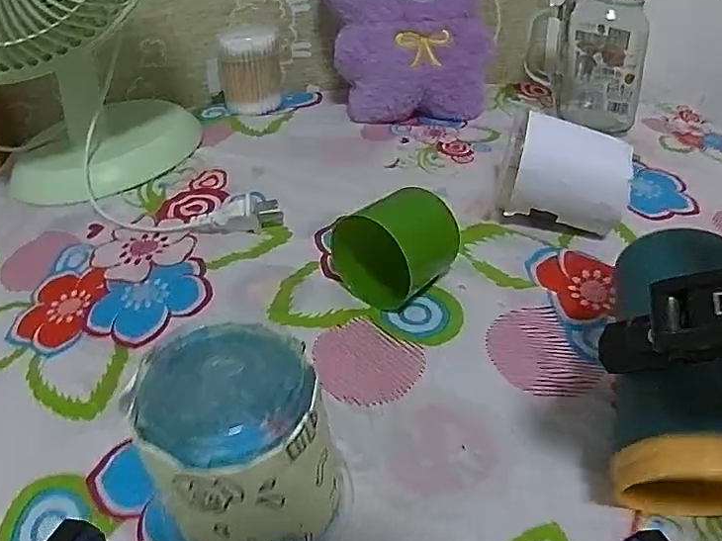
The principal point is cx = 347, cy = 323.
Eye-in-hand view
in camera coordinates (x right, y down, z forward), what is the position of the small green cup? use cm.

[2.2, -5.8, 28.9]

